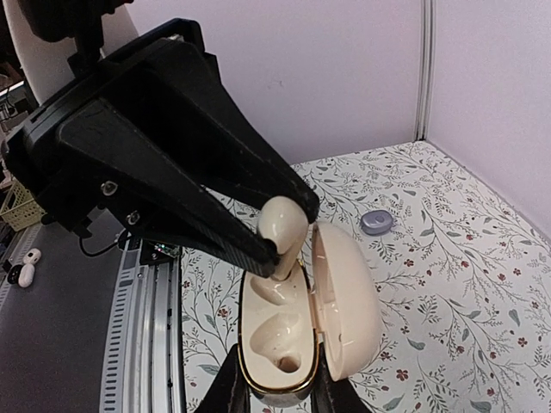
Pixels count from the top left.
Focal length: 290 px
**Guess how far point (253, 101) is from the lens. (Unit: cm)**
Approximately 70.1 centimetres.

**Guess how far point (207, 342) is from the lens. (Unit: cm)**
Approximately 38.0 centimetres.

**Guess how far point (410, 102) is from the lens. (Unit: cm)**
Approximately 79.0 centimetres.

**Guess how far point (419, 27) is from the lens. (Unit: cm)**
Approximately 65.6 centimetres.

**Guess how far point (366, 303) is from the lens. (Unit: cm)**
Approximately 6.9 centimetres.

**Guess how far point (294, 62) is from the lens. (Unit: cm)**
Approximately 66.3 centimetres.

